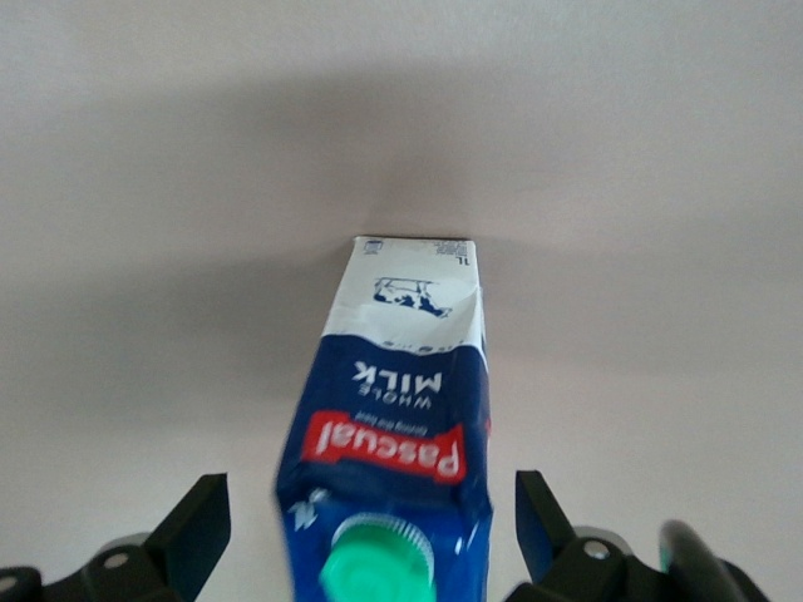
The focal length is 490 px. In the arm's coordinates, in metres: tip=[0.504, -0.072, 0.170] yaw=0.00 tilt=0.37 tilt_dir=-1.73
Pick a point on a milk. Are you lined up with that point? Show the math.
Milk: at (402, 415)
Where the gripper would land: (372, 479)
Offset right in the image ~ 0.009 m
Offset up in the image ~ 0.008 m
Image right, in the arm's axes = (cos(yaw), sin(yaw)) = (cos(0.00), sin(0.00)) = (1.000, 0.000)
Image up, in the arm's axes = (-sin(yaw), cos(yaw)) = (0.000, 1.000)
Move = offset right * image right + offset up * image up = 0.009 * (1.000, 0.000) + 0.008 * (0.000, 1.000) = (0.009, 0.008) m
Target = tip + move = (0.504, -0.072) + (0.009, 0.008) = (0.513, -0.064) m
Length of the move = sqrt(0.009**2 + 0.008**2) = 0.012 m
Lined up (within 0.02 m)? 0.012 < 0.02, so yes
